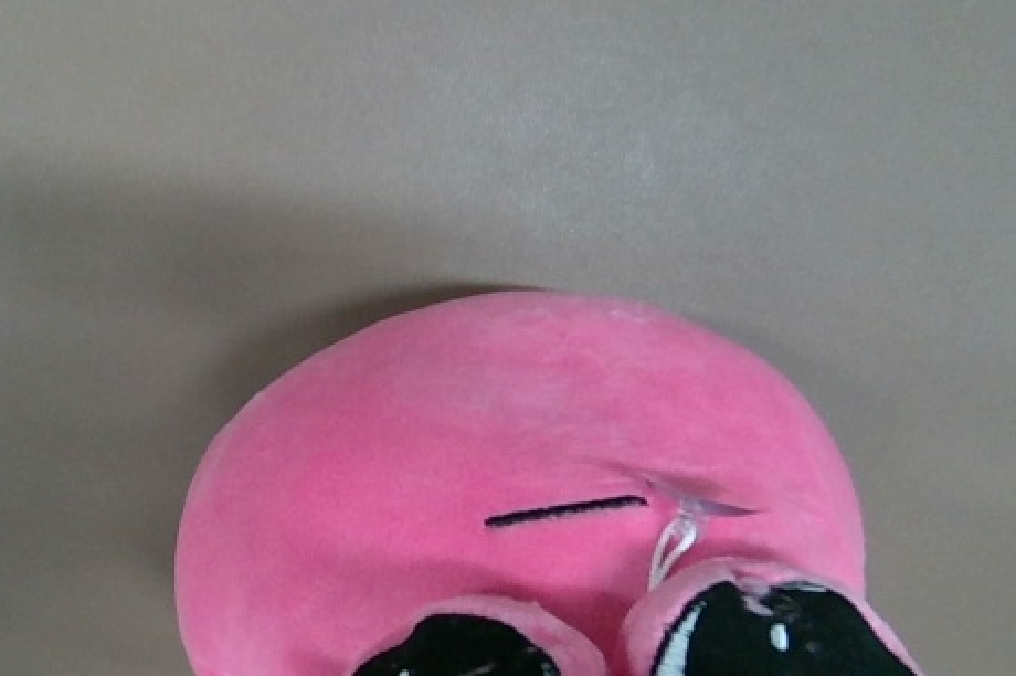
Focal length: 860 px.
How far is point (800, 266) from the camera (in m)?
0.285
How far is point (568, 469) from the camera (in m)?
0.181
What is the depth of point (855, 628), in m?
0.151
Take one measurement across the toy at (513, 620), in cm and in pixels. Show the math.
Real size ≈ 16.0 cm
Edges: (196, 675), (863, 561)
Apparent size = √((863 - 196)² + (675 - 561)²) = 677 px
